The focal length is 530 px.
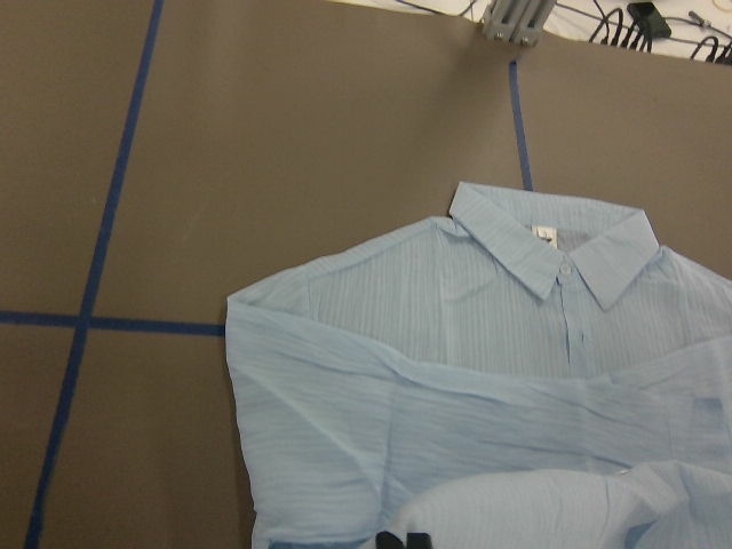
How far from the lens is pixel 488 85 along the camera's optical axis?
63.4cm

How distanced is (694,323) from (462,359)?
244mm

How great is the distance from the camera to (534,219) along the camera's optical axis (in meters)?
0.55

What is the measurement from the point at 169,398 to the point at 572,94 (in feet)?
1.84

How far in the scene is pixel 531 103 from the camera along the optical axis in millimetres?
625

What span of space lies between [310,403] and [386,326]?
0.10 m

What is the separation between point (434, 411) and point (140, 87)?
1.465ft

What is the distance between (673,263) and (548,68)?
0.29 metres

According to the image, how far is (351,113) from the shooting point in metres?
0.58

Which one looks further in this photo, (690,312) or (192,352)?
(690,312)

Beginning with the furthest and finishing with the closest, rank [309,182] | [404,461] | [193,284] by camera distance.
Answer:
[309,182], [193,284], [404,461]

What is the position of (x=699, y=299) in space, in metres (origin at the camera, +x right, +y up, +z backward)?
(0.334, -0.021, -0.532)

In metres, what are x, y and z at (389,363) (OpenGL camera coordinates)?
(0.019, -0.073, -0.454)

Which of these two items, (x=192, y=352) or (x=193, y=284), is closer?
(x=192, y=352)

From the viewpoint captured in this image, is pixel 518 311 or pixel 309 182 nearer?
pixel 518 311

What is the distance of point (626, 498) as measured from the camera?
338 millimetres

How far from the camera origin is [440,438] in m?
0.42

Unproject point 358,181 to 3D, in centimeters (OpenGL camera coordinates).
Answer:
(-0.8, 9.8, -54.3)

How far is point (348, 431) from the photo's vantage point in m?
0.42

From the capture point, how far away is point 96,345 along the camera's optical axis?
428mm

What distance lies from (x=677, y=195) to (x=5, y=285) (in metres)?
0.68

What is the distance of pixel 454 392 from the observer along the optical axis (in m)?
0.44

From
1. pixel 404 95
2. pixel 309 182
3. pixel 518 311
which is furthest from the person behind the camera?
pixel 404 95
